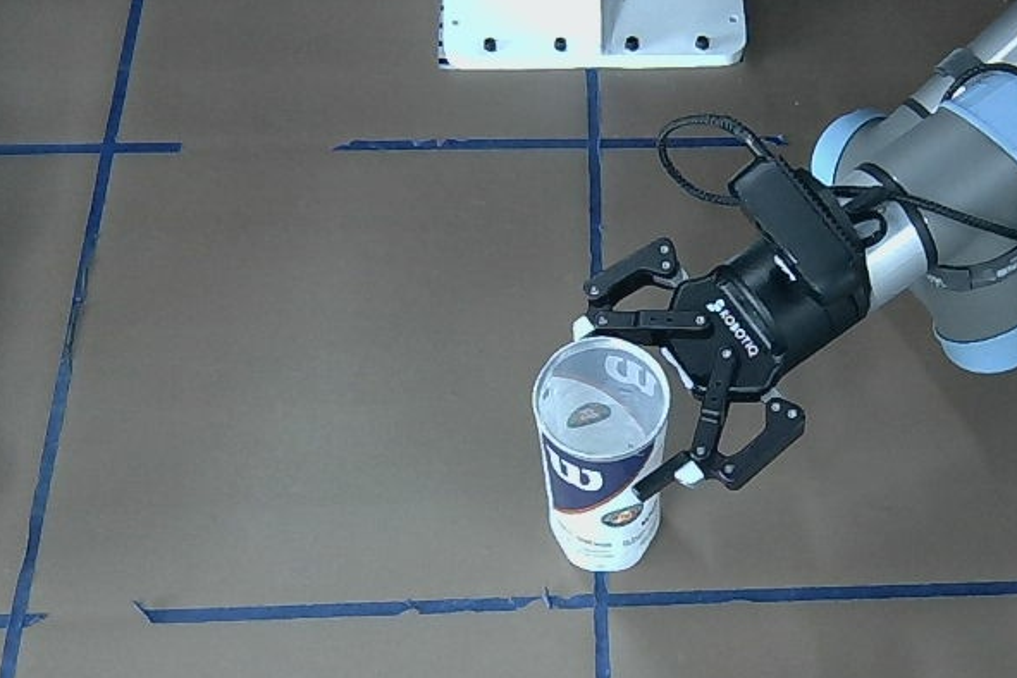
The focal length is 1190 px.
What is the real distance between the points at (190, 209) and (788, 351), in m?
0.55
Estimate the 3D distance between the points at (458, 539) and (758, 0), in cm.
56.2
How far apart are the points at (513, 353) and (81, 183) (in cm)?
38.7
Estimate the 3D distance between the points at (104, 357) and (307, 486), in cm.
19.0
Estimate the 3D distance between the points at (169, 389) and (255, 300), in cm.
9.6
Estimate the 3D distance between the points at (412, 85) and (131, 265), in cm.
27.5
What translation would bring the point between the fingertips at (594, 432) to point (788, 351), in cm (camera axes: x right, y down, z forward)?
11.1, -4.5, -1.6
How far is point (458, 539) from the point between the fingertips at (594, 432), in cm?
20.6
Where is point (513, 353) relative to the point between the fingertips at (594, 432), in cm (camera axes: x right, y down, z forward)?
-7.9, -6.6, 22.6
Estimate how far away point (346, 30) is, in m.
1.03
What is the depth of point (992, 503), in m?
0.88
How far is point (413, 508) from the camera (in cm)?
85.6
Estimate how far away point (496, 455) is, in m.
0.88
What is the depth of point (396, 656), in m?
0.81
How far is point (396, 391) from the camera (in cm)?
89.2
